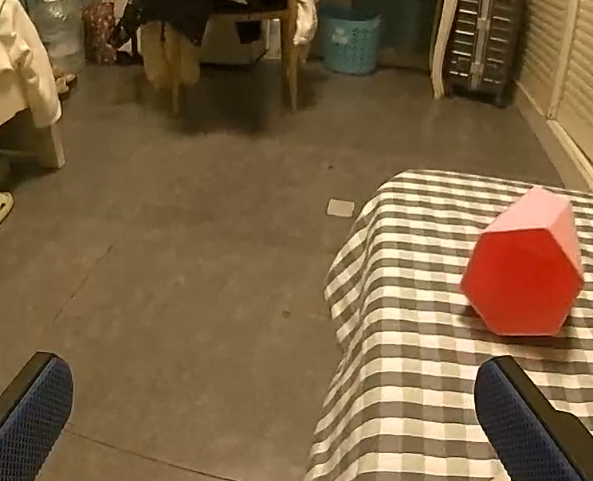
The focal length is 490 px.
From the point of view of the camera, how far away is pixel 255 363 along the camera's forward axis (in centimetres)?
87.6

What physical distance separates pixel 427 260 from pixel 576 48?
5.417ft

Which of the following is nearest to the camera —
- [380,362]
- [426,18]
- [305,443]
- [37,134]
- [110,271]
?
[380,362]

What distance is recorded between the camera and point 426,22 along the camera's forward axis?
2.224 meters

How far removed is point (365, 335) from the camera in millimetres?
262

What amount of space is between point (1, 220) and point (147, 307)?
1.860ft

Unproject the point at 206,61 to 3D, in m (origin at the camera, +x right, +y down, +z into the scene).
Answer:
(-0.428, -0.861, 2.230)

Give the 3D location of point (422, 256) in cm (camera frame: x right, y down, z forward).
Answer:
(8.1, 1.1, 31.0)

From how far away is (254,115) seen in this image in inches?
72.56

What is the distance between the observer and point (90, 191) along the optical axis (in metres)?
1.331

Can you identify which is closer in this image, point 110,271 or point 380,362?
point 380,362

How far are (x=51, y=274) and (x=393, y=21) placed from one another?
80.05 inches

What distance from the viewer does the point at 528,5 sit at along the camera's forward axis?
1946 mm

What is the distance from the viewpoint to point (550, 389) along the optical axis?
0.219 meters

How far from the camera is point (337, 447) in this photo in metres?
0.225

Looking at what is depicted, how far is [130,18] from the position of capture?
1.596m

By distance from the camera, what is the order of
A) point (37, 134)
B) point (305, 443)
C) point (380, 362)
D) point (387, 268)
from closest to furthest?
point (380, 362) < point (387, 268) < point (305, 443) < point (37, 134)

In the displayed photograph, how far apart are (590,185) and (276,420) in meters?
1.142

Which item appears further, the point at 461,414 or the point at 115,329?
the point at 115,329

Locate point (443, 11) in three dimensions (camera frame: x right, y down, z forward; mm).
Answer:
(651, -988, 1906)

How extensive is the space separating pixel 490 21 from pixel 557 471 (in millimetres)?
2210

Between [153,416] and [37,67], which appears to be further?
[37,67]

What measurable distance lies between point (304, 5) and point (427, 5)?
0.894 meters
